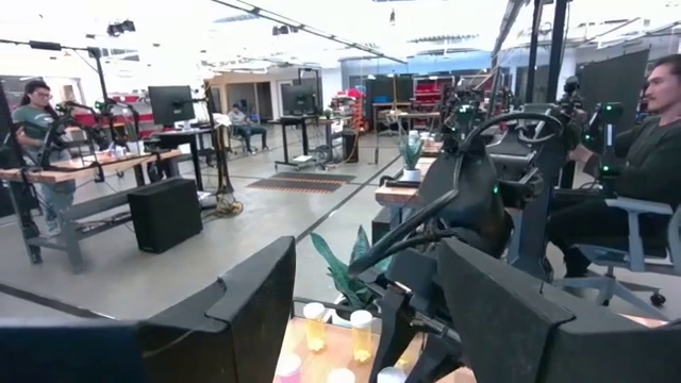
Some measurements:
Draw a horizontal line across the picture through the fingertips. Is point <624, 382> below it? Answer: Yes.
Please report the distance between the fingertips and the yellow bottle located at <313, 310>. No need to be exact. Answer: Right now, the yellow bottle located at <313, 310> is 15 inches from the gripper tips.
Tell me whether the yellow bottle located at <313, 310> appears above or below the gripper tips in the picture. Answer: The yellow bottle located at <313, 310> appears below the gripper tips in the picture.
